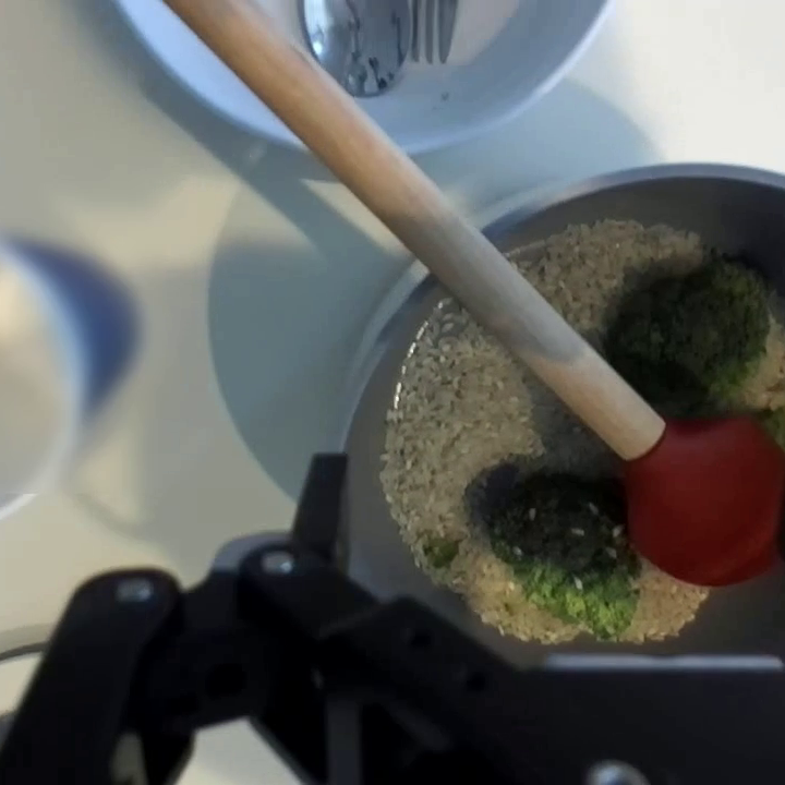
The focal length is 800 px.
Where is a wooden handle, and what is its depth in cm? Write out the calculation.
Pixel: (312, 105)
Edge pixels: (396, 236), (440, 192)
Span in the image = √((440 − 396)² + (236 − 192)²) = 62 px
True span ≈ 1.4 cm
Distance from the camera = focal length × true span ÷ span in the image = 800 × 1.4 ÷ 62 = 18.1 cm
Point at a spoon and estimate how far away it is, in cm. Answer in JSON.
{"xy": [365, 67], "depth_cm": 29.2}
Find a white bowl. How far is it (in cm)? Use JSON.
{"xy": [520, 36], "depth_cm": 29.2}
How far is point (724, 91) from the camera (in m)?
0.318
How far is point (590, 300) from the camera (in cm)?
31.6
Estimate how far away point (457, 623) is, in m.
0.323
